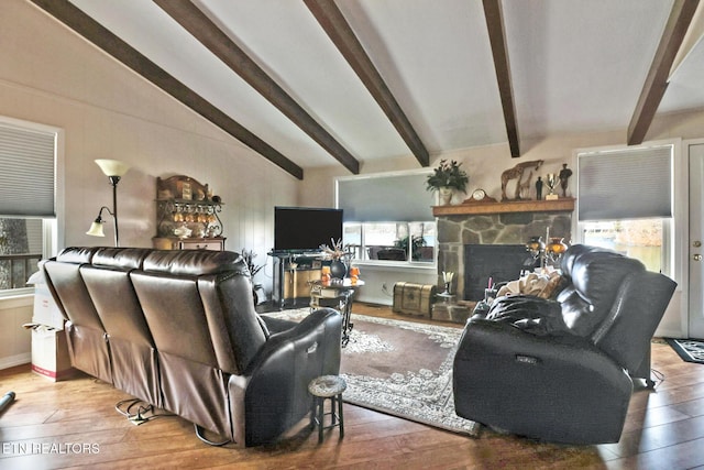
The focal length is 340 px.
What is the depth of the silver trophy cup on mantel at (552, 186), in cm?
441.0
